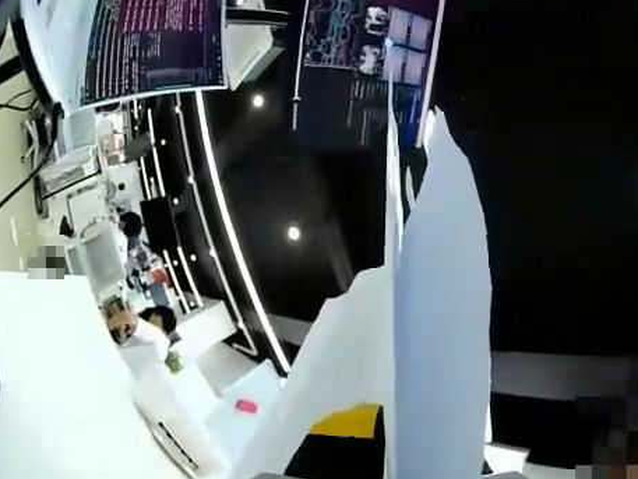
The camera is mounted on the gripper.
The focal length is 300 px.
From where the picture was taken, pixel (256, 323) is about 16 feet away.
distance from pixel (285, 165) to pixel (464, 85) is roughly 7 feet
Pixel (285, 165) lies at roughly 11 feet from the camera.
Between pixel (372, 238) and pixel (464, 85), the one closer to the camera is pixel (464, 85).
From where the picture was taken, pixel (154, 235) is about 10 feet away.
The actual distance between pixel (154, 235) and pixel (299, 52) is close to 10 feet.
